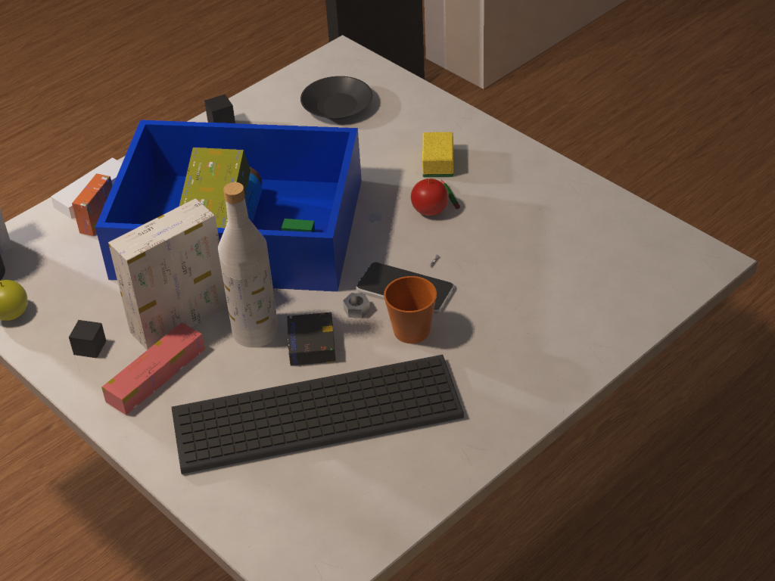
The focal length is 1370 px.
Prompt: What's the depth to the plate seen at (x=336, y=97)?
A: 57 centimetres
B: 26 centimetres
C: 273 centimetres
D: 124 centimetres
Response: C

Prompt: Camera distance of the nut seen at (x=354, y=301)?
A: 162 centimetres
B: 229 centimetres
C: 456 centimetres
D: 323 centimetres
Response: B

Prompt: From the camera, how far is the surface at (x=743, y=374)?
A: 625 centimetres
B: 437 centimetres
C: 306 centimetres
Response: C

